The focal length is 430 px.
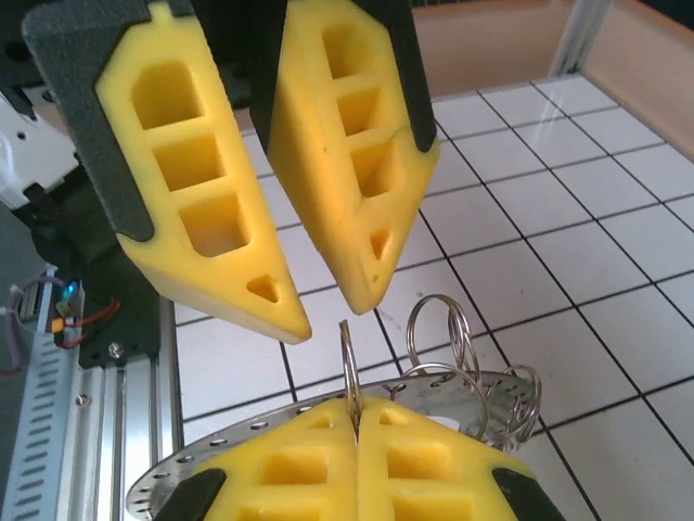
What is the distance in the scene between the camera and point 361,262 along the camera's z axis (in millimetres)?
88

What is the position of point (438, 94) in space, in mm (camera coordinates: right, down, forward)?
(162, -300, 753)

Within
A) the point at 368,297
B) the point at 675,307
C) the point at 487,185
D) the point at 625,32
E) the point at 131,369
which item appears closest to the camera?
the point at 368,297

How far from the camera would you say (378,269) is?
0.090 meters

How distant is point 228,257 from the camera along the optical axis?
0.078m

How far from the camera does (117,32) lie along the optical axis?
0.068 metres

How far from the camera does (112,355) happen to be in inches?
15.66

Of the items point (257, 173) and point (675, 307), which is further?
point (257, 173)

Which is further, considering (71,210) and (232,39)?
(71,210)

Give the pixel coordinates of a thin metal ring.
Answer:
(347, 364)

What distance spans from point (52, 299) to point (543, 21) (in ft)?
2.747

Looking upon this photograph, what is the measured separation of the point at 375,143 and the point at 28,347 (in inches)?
18.37

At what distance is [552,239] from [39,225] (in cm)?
51.3

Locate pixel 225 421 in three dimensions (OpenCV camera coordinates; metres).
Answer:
(-0.106, 0.136, 0.370)

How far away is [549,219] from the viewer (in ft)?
1.711

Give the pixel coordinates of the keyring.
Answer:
(475, 384)

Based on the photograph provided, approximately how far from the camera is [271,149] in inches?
4.81

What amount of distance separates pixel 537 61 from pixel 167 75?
2.860 ft

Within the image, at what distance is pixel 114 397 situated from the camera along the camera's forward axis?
38.2 centimetres
